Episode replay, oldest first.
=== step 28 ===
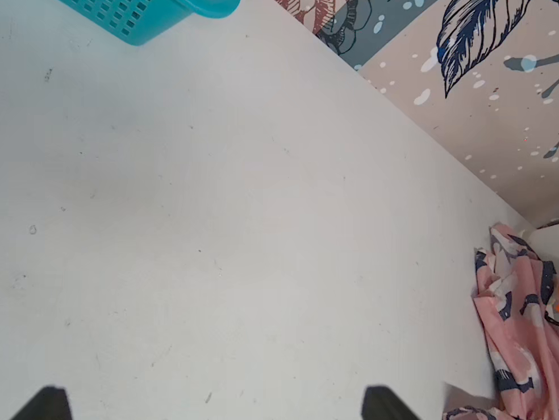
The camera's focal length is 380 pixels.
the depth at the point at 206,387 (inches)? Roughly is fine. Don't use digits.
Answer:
eleven inches
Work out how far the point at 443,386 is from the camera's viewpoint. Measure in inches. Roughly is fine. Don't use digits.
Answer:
nineteen inches
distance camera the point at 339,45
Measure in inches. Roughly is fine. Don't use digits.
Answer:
twenty-one inches
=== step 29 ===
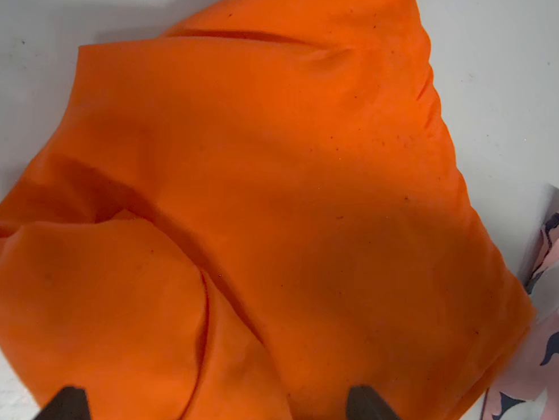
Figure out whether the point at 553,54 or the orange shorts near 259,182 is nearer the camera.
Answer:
the orange shorts near 259,182
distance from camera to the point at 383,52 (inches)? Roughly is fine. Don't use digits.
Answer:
ten inches
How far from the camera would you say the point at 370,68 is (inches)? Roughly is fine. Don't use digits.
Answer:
ten inches
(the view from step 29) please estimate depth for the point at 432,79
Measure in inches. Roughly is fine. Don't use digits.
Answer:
twelve inches
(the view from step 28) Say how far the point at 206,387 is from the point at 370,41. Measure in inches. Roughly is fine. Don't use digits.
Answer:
eighteen inches
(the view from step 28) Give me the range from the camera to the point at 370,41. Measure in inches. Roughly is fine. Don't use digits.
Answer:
twenty-one inches
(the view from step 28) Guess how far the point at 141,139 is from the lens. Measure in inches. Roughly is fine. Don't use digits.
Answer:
twelve inches
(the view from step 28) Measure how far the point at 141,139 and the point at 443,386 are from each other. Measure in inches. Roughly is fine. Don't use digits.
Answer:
seventeen inches
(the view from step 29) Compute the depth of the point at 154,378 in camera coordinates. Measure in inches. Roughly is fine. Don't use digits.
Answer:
seven inches
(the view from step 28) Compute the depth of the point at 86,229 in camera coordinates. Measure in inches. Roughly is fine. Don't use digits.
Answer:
ten inches
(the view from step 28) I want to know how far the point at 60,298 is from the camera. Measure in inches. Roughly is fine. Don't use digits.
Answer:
nine inches
